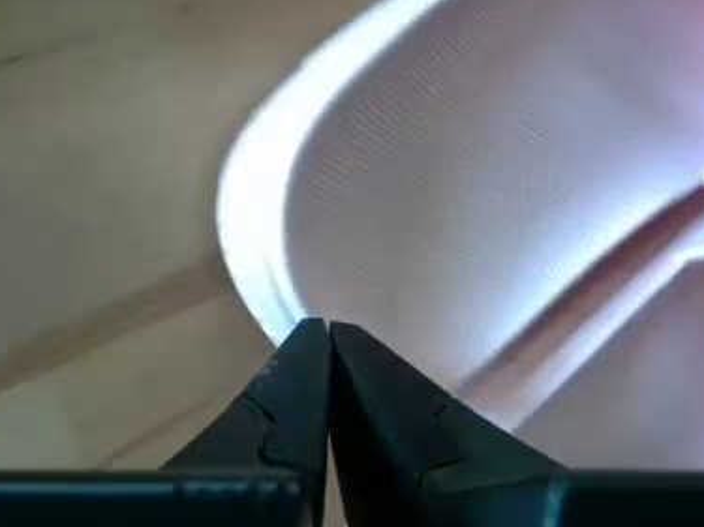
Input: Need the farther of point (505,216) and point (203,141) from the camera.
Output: point (505,216)
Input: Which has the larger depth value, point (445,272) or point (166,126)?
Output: point (445,272)
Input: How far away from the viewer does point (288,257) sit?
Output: 0.135m
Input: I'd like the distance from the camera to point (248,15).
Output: 0.132m
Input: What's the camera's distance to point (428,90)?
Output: 0.145m
